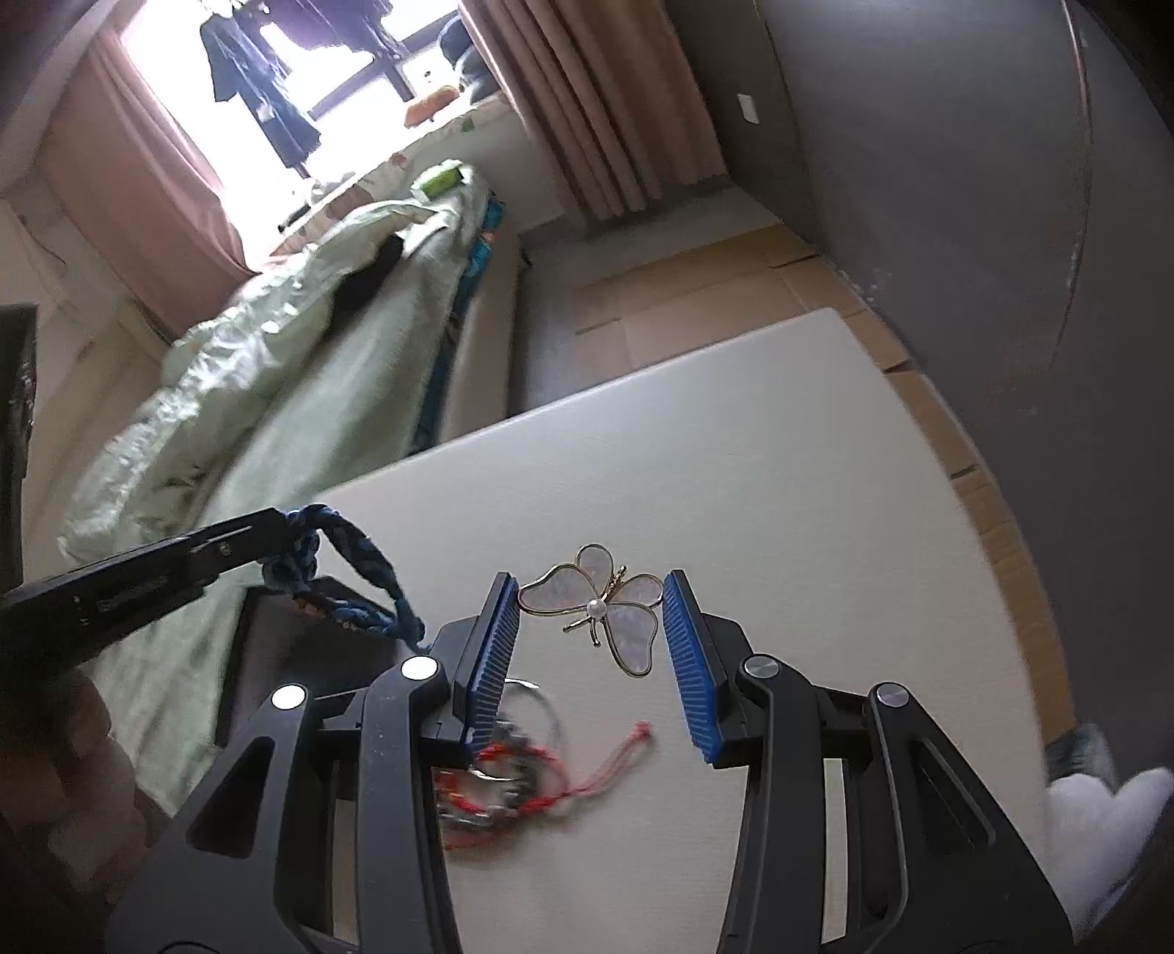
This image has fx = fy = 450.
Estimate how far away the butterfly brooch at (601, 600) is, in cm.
12.8
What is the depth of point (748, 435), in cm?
21.7
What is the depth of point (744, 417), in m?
0.224
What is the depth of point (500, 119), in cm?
119.4
